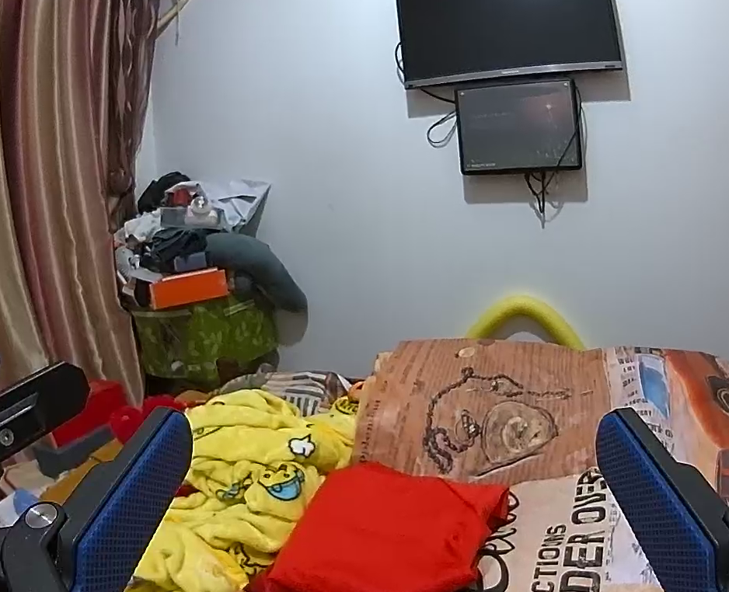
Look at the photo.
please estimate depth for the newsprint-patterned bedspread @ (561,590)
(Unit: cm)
37
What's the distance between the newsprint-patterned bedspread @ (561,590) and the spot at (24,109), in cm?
199
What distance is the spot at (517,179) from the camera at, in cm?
143
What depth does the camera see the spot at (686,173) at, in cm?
119
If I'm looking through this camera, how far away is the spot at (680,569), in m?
0.06
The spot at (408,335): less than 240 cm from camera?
Yes.
